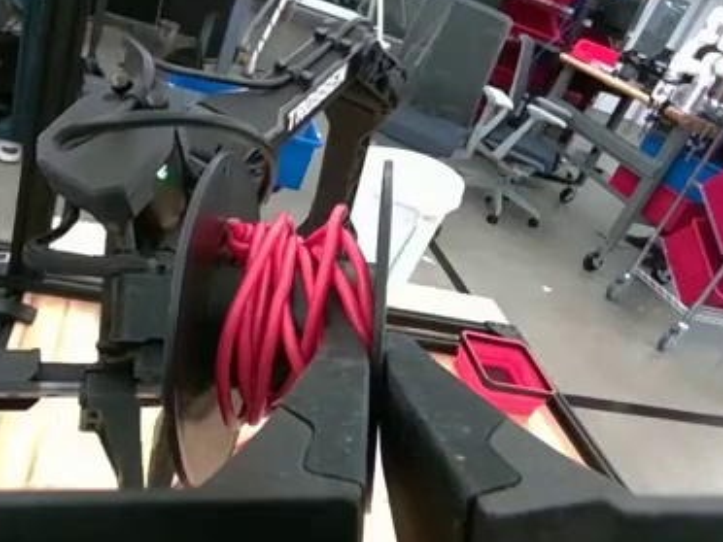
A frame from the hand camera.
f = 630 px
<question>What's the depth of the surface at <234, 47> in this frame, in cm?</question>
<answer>284 centimetres.</answer>
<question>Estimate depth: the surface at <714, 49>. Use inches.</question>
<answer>131 inches.</answer>
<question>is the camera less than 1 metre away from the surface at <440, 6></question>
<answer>No.</answer>
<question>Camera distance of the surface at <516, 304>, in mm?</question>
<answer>3043 millimetres.</answer>
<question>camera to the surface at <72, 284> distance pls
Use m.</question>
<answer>0.74 metres.</answer>
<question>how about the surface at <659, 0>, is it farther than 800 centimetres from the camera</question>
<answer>No.</answer>
